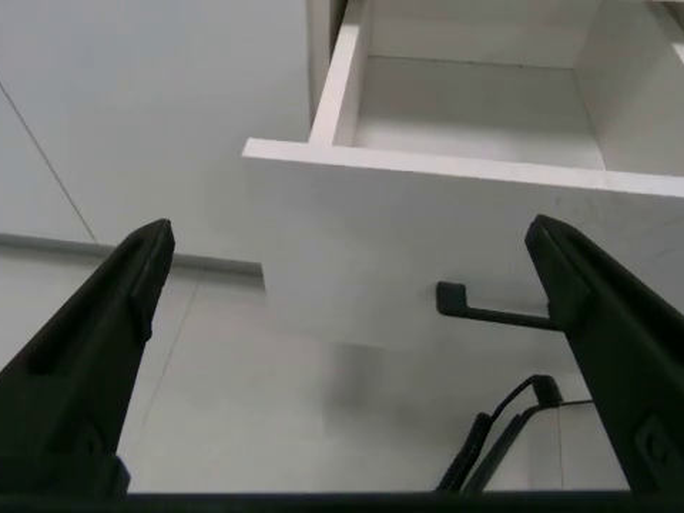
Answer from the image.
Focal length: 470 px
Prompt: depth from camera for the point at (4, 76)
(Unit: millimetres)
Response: Approximately 551 mm

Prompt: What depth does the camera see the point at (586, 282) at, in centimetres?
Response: Approximately 11 cm

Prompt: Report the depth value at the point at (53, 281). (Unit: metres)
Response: Approximately 0.86 m

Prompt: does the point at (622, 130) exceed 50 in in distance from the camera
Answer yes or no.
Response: No

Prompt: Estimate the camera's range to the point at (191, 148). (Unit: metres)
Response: Approximately 0.60 m

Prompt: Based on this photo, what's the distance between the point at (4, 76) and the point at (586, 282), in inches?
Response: Approximately 27 in

